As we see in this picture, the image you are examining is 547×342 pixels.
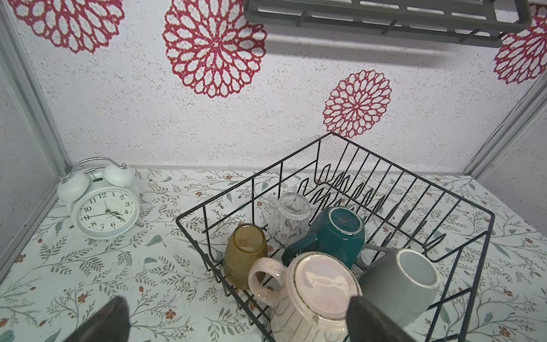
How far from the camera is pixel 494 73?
63.8 cm

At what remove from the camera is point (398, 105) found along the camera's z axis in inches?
24.91

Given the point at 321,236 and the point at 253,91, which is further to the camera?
the point at 253,91

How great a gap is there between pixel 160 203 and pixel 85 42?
0.31 metres

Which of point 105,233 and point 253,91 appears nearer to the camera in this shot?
point 105,233

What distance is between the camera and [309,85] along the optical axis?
544 mm

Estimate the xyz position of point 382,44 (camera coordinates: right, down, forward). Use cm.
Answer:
(22.4, -25.0, 53.0)

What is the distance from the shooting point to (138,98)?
461 mm

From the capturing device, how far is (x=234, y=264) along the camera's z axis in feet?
1.08

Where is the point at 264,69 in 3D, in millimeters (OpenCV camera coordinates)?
(-23, -200, 498)

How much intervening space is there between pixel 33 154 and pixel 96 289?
1.093 ft

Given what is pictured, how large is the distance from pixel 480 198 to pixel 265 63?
64.9cm

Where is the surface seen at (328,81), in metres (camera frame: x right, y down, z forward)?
(0.120, -0.189, 0.550)

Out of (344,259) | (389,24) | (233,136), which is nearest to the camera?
(344,259)

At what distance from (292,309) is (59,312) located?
1.099 ft

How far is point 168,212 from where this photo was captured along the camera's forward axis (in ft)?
1.52

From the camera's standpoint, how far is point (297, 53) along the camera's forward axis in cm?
49.7

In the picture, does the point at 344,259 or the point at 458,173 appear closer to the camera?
the point at 344,259

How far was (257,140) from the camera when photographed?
0.59 metres

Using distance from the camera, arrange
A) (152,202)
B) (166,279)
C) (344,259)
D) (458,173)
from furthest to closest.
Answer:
(458,173) → (152,202) → (166,279) → (344,259)

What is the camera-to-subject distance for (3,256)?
0.35m

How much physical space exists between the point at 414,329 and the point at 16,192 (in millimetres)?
747

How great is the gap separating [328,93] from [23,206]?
691 millimetres
